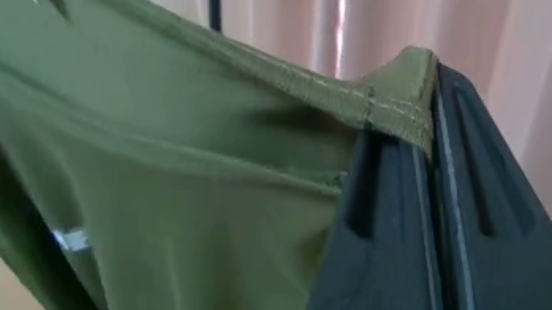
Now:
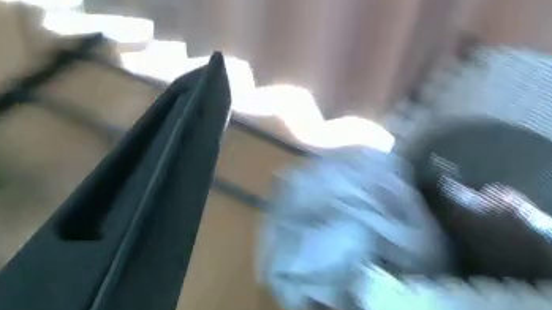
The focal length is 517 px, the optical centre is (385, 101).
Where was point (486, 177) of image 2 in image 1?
out of view
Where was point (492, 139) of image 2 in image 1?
out of view
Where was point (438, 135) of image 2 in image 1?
out of view
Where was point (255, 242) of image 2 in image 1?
out of view
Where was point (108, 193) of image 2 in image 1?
on the gripper
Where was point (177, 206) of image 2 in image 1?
on the gripper
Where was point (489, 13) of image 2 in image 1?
out of view
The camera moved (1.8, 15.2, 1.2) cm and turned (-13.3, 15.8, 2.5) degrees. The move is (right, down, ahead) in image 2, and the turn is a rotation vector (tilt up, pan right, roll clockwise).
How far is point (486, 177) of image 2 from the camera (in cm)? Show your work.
Same point in image 1: out of view, so can't triangulate
Depth ≈ 96.1 cm
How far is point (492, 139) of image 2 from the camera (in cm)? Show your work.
Same point in image 1: out of view, so can't triangulate
Depth ≈ 89.2 cm
